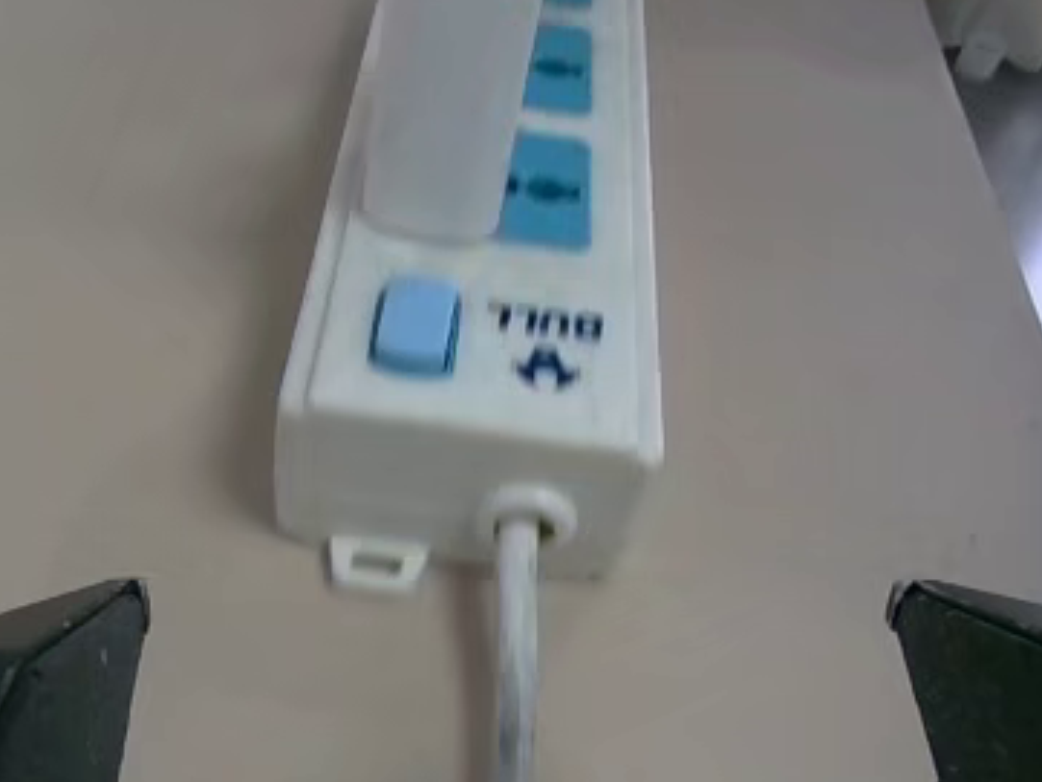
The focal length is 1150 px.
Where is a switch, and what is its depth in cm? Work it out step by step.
Location: (414, 327)
Edges: (372, 320), (458, 332)
Apparent span = sqrt((458 - 372)^2 + (332 - 320)^2) = 87 px
Physical span: about 1.3 cm
Distance from the camera = focal length * physical span / apparent span = 1150 * 1.3 / 87 = 17.2 cm
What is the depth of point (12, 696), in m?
0.07
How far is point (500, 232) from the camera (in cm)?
18.8
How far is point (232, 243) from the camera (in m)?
0.22
